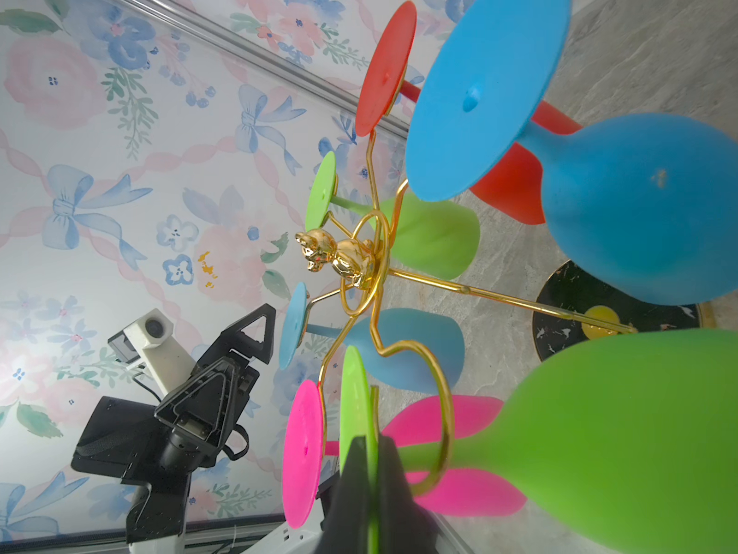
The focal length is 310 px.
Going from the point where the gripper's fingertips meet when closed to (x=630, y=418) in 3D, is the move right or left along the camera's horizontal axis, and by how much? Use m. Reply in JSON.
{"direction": "right", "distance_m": 0.084}

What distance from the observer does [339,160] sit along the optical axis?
808 mm

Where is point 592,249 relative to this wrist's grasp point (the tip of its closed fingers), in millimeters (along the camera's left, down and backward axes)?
(-108, -63, -53)

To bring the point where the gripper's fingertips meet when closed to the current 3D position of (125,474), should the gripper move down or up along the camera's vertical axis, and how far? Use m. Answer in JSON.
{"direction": "down", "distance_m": 0.151}

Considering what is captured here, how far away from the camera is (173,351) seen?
34.3 cm

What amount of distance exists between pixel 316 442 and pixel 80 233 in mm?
659

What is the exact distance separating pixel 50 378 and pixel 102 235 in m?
0.26

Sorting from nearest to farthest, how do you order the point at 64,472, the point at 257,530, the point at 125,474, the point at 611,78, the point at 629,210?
the point at 629,210 → the point at 125,474 → the point at 611,78 → the point at 64,472 → the point at 257,530

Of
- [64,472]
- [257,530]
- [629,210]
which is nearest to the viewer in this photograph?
[629,210]

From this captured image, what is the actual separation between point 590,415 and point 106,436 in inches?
16.57

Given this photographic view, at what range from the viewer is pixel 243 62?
703mm

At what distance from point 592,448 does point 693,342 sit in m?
0.06

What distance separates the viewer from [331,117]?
79.5 centimetres

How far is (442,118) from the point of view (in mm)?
127

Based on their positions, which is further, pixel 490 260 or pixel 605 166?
pixel 490 260

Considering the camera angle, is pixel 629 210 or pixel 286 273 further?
pixel 286 273

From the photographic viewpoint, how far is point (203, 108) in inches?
26.48

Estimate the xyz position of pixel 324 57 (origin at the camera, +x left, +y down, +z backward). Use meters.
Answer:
(0.096, -0.448, -0.675)

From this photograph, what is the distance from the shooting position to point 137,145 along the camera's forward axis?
62.1cm

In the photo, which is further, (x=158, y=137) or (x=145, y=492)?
(x=158, y=137)

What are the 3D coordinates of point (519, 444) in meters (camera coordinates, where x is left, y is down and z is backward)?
(-0.052, 0.055, -0.107)

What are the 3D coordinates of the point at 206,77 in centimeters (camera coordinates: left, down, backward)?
(35.1, -40.4, -67.4)

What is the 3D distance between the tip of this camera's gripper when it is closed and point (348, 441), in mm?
12

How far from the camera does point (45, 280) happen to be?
561 mm

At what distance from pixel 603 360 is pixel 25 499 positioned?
3.077ft

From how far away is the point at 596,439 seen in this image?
0.10m
